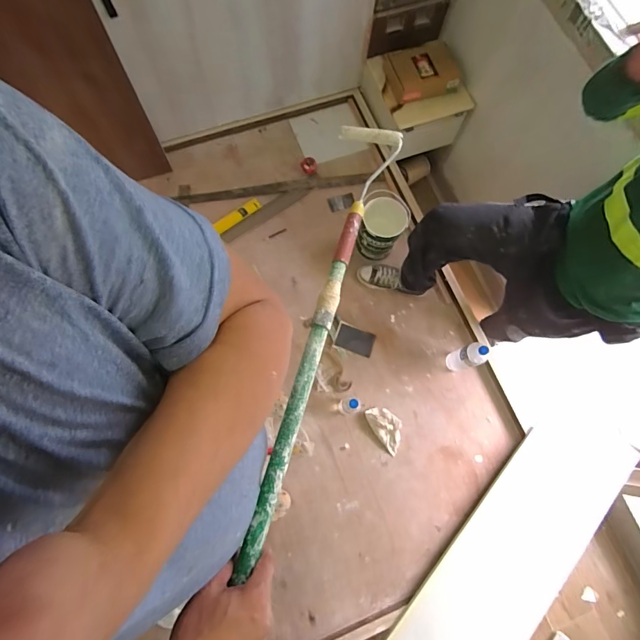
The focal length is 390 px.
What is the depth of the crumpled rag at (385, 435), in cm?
145.8
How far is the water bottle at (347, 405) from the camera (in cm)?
139.5
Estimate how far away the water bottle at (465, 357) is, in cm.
145.9
